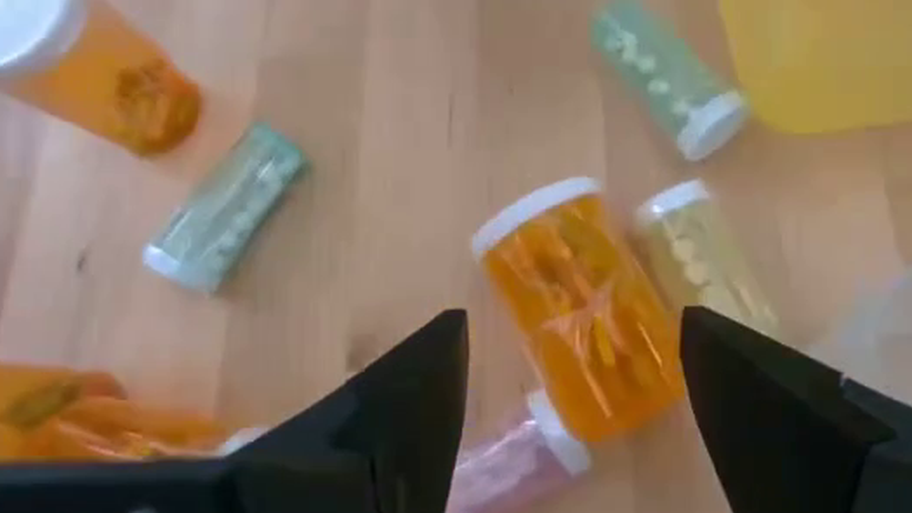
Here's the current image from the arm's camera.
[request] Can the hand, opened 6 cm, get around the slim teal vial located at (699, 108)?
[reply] Yes
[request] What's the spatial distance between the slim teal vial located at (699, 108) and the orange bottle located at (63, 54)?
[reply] 20.4 cm
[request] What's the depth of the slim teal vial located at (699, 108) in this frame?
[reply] 19.0 cm
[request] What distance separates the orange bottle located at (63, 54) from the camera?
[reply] 17.5 cm
